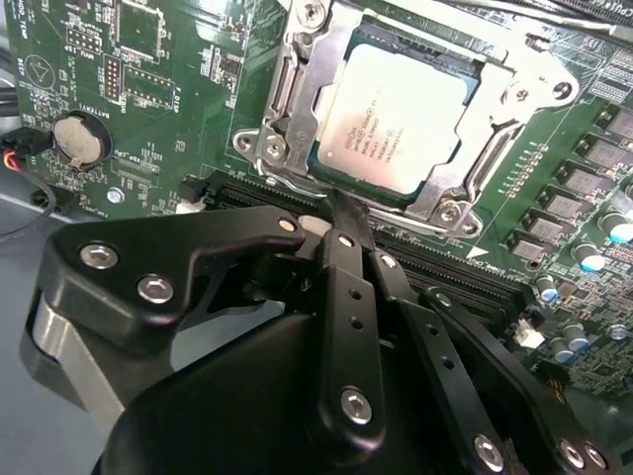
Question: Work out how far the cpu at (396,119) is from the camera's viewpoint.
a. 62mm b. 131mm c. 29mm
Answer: b

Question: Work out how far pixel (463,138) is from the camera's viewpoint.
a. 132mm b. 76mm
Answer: a

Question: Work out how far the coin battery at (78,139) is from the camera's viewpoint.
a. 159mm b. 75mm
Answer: a

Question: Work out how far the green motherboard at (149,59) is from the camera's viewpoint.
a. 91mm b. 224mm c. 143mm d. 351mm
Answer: c

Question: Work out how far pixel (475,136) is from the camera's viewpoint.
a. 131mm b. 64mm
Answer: a

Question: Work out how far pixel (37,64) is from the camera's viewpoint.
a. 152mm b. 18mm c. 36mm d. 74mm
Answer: a

